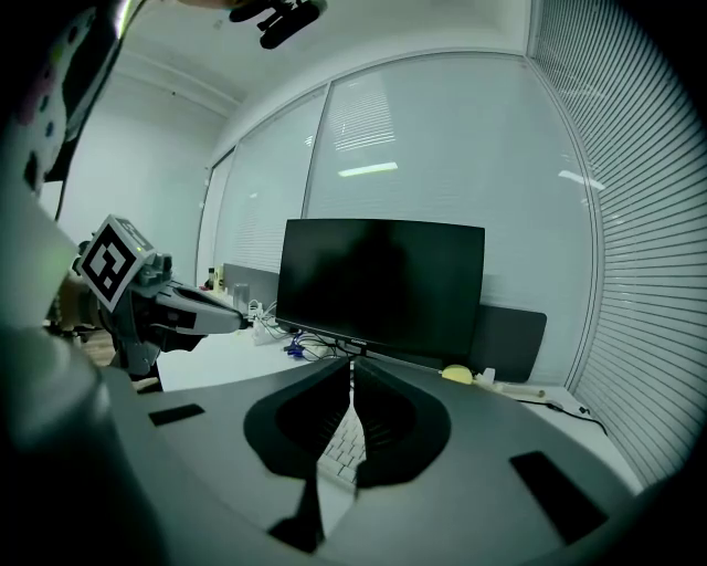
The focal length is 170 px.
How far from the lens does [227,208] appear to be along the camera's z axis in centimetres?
131.6

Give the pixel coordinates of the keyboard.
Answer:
[340, 448]

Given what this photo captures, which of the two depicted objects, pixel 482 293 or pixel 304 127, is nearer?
pixel 482 293

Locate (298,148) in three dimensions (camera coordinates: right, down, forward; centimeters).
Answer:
(-35.4, -82.0, 87.1)

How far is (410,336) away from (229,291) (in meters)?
1.353

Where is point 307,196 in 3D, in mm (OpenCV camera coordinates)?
(-250, -436, 814)

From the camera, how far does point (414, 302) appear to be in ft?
1.405

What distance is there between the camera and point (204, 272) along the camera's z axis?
164.8 cm

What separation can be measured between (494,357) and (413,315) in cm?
31.8

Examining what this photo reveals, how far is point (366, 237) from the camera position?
0.468 m

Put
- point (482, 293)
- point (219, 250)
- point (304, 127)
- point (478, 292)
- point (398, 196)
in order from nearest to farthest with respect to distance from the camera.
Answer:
point (478, 292) → point (482, 293) → point (398, 196) → point (304, 127) → point (219, 250)

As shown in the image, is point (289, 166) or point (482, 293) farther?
point (289, 166)

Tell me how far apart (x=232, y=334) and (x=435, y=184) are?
1.004 metres

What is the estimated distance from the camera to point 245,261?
1092 mm

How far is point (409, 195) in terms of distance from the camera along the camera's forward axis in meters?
0.583

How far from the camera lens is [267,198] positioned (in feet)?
3.237

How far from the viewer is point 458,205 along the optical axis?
0.505 metres

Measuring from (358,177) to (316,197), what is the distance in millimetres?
239
